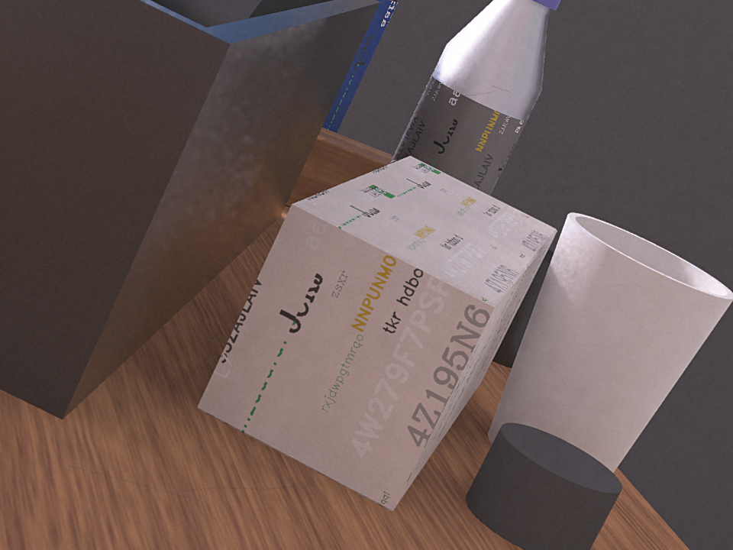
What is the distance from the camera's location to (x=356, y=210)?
1.928ft

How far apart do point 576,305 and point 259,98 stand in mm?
148

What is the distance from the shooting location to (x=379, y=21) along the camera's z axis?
3.159 ft

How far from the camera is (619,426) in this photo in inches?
26.21

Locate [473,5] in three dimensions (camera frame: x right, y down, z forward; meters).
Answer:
(0.188, -0.474, 3.091)

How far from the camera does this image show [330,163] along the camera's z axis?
0.928 m

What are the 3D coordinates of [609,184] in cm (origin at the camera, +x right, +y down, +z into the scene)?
(42.9, -15.9, 309.3)

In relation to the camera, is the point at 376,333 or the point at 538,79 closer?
the point at 376,333

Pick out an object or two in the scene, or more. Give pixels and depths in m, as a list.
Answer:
- cap [542, 491]: 0.581 m

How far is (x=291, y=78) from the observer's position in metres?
0.661

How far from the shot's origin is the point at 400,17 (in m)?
3.118

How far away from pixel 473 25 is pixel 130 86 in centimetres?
38.9

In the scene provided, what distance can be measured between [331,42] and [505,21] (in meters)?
0.135

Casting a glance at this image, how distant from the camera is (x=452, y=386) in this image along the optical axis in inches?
21.71

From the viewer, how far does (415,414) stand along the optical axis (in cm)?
55.5

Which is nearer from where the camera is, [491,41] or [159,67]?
[159,67]

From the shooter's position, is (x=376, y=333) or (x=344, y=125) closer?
(x=376, y=333)

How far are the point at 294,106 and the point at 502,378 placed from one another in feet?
0.540
